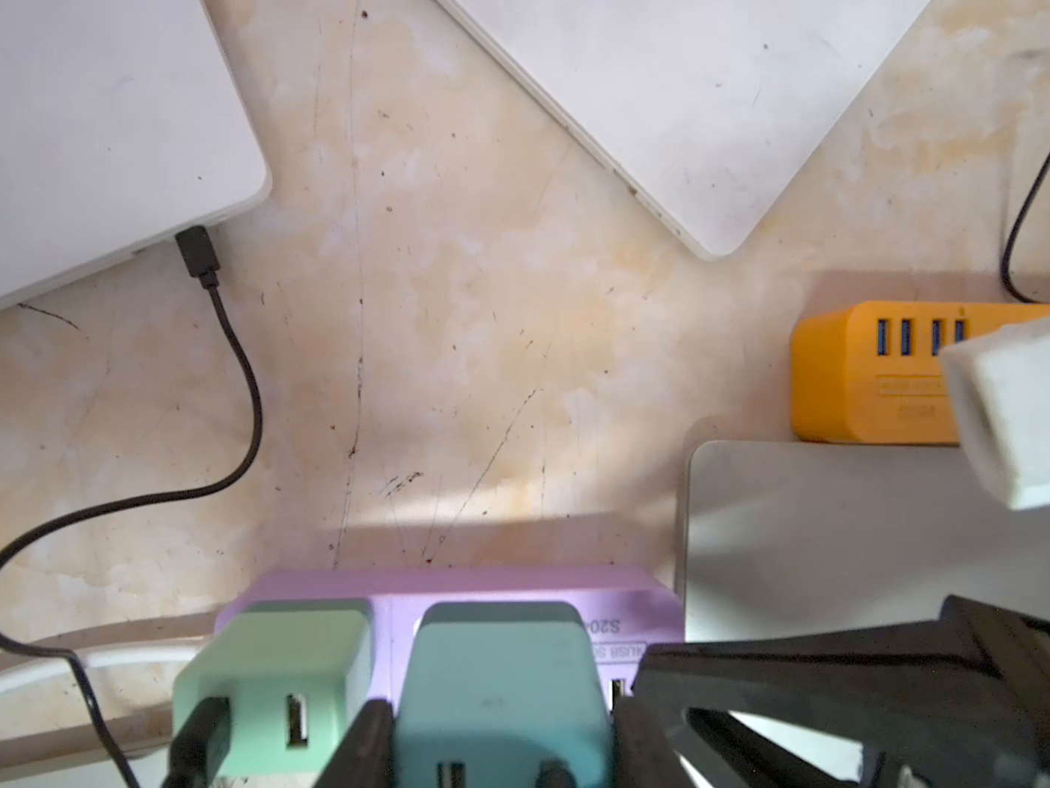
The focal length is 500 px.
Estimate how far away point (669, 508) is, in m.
0.21
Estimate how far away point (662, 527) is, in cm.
20.7
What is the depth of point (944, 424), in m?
0.19
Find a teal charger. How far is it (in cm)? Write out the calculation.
Pixel: (501, 696)
Edges: (396, 728), (612, 728)
Size in the image = 612 - 396 = 216 px
Actual size ≈ 3.8 cm
Distance = focal length * actual size / size in the image = 500 * 3.8 / 216 = 8.8 cm
